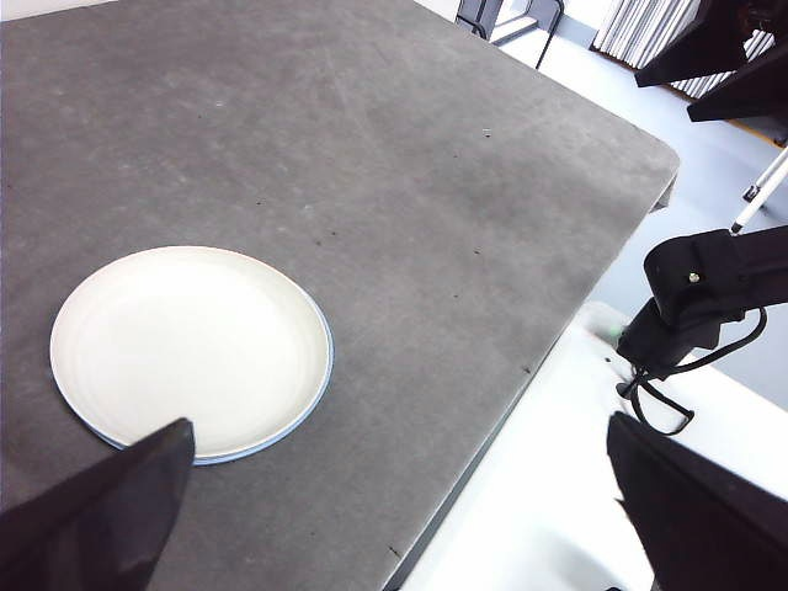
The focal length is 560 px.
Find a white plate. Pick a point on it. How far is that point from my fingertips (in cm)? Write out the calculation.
Where the fingertips would meet: pixel (407, 430), depth ≈ 12.3 cm
White plate: pixel (198, 333), depth ≈ 48.2 cm
Forward = object depth − fingertip depth = 48.2 − 12.3 = 35.9 cm
Right of the fingertips ≈ -17.7 cm
Down from the fingertips ≈ 0.2 cm
Distance = √(forward² + right² + down²) = √(35.9² + (-17.7)² + 0.2²) = 40.0 cm
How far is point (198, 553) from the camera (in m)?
0.372
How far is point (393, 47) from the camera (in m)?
0.950
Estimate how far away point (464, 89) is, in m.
0.911
